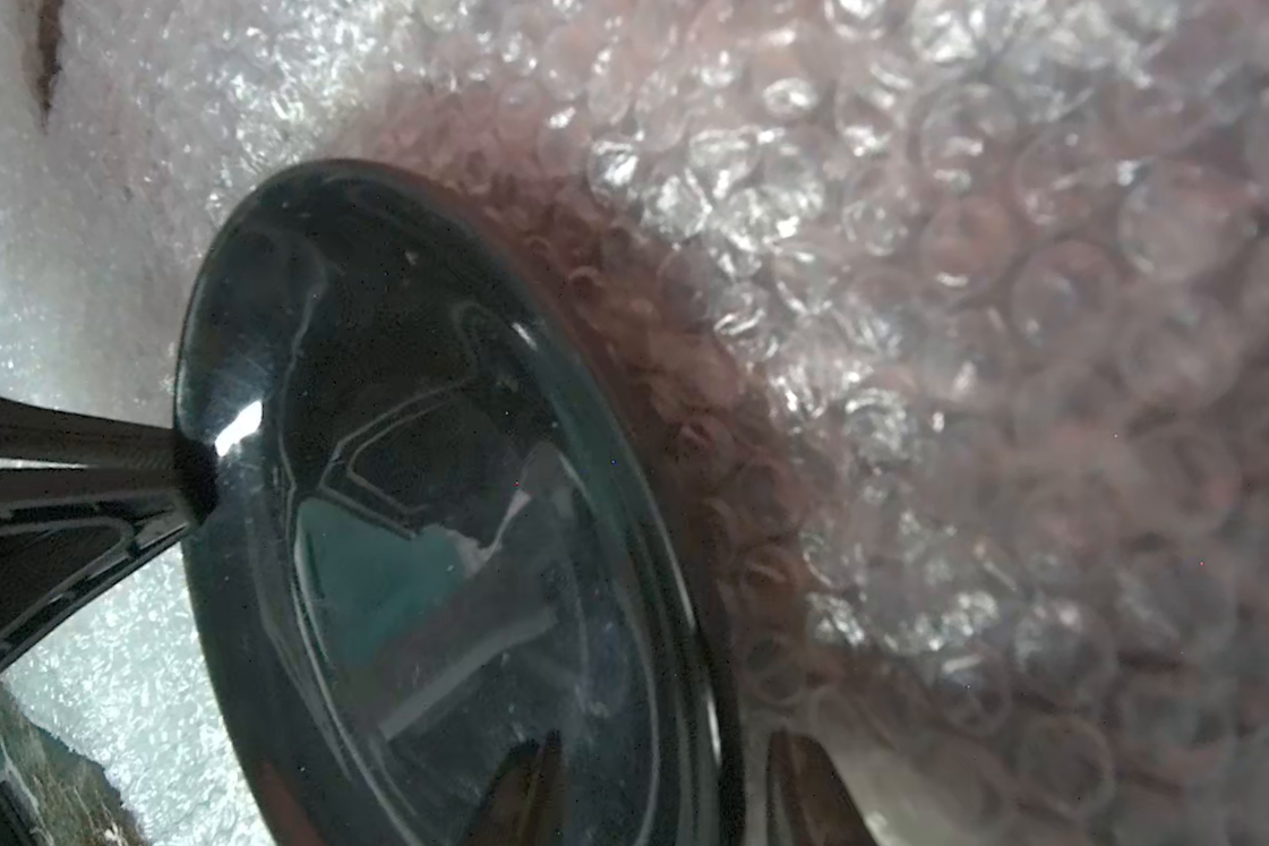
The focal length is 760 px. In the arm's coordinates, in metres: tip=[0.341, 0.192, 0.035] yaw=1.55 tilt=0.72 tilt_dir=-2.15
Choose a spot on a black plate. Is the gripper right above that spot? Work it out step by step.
Black plate: at (440, 587)
Going straight down, the gripper lands at: (671, 770)
Error right in the picture ≈ -0.051 m
Error up in the picture ≈ 0.008 m
Picture right, in the arm's axes = (cos(yaw), sin(yaw)) = (cos(1.55), sin(1.55)) = (0.021, 1.000)
Picture up, in the arm's axes = (-sin(yaw), cos(yaw)) = (-1.000, 0.021)
Move = error right × picture right + error up × picture up = -0.051 × (0.021, 1.000) + 0.008 × (-1.000, 0.021) = (-0.009, -0.051) m
Goal = tip + move = (0.341, 0.192) + (-0.009, -0.051) = (0.332, 0.141) m
Distance to move = √((-0.009)² + (-0.051)²) = 0.052 m
Lined up (within 0.02 m)? 0.052 ≥ 0.02, so no
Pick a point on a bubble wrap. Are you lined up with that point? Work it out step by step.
Bubble wrap: at (1082, 67)
Going straight down, the gripper lands at: (671, 770)
Error right in the picture ≈ 0.039 m
Error up in the picture ≈ 0.078 m
Picture right, in the arm's axes = (cos(yaw), sin(yaw)) = (cos(1.55), sin(1.55)) = (0.021, 1.000)
Picture up, in the arm's axes = (-sin(yaw), cos(yaw)) = (-1.000, 0.021)
Move = error right × picture right + error up × picture up = 0.039 × (0.021, 1.000) + 0.078 × (-1.000, 0.021) = (-0.077, 0.041) m
Goal = tip + move = (0.341, 0.192) + (-0.077, 0.041) = (0.264, 0.233) m
Distance to move = √((-0.077)² + 0.041²) = 0.087 m
Lined up (within 0.02 m)? 0.087 ≥ 0.02, so no
